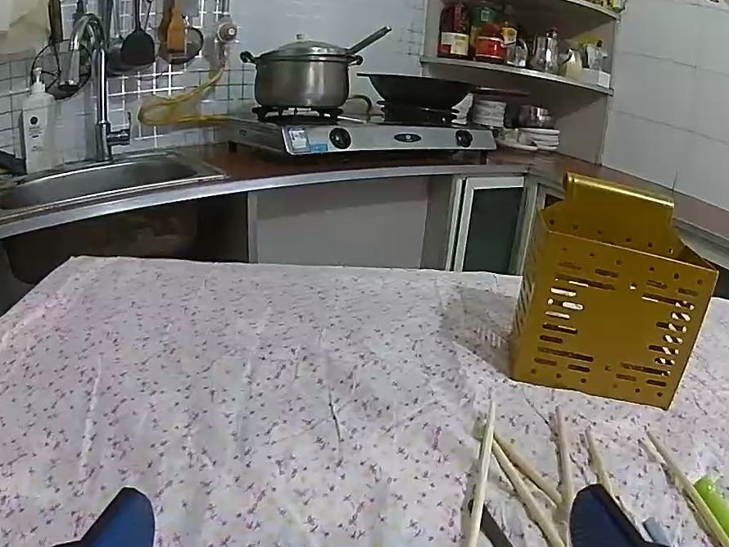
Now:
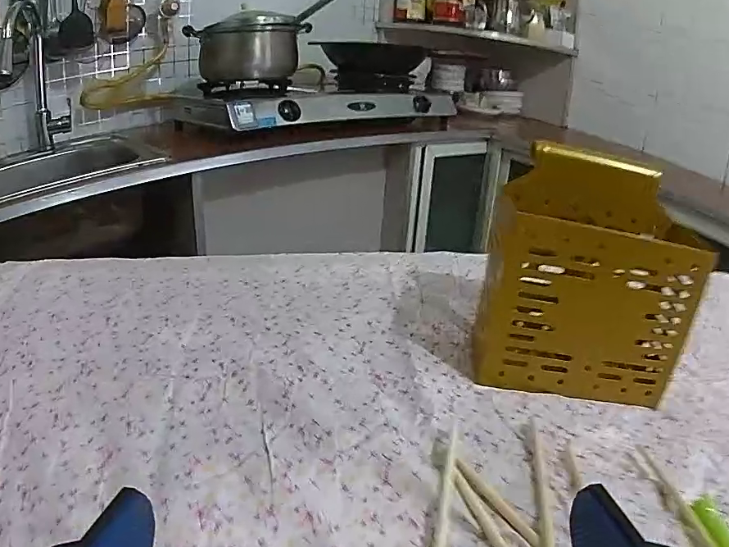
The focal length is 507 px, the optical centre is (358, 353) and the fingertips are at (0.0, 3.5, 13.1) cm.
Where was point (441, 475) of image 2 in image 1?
[482, 445]
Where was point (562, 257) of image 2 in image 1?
[586, 271]
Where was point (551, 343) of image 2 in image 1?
[576, 345]
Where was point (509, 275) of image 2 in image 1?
[541, 286]
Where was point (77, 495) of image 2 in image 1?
[167, 445]
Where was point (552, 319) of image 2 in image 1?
[577, 324]
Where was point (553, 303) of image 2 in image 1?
[578, 310]
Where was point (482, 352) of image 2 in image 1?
[516, 353]
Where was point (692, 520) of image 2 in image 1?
[694, 496]
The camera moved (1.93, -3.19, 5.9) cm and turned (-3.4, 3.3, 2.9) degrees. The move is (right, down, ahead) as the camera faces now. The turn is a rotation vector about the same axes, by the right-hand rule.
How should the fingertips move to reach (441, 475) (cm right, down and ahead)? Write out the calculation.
In image 1: (482, 445)
Lens distortion: small
Without the rotation = (482, 445) rotated by (3.4, -3.3, -2.9) degrees = (454, 408)
Shift in y = 408 - 475 = -67 px
Pixels from centre = 408 - 353 = 55 px
Depth = (focal length * move down - pixels from centre * move ahead) / shift = (507 * (-3.19) - 55 * 5.9) / (-67) = (-1617.33 - 324.5) / (-67) = -1941.83 / (-67) = 29.0 cm
Right of the camera ≈ 4.9 cm
Down from the camera ≈ 7.2 cm
Offset = (right, down, depth) - fingertips = (4.9, 7.2, 29.0) - (0.0, 3.5, 13.1) = (4.9, 3.7, 15.9) cm
Between the fingers? no
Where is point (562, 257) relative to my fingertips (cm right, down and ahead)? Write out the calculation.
In image 1: (586, 271)
Lens distortion: too large to triangulate
Depth ≈ 30.1 cm
Right of the camera ≈ 13.0 cm
Down from the camera ≈ -6.1 cm
Offset = (right, down, depth) - fingertips = (13.0, -6.1, 30.1) - (0.0, 3.5, 13.1) = (13.0, -9.6, 17.0) cm
Between the fingers? no
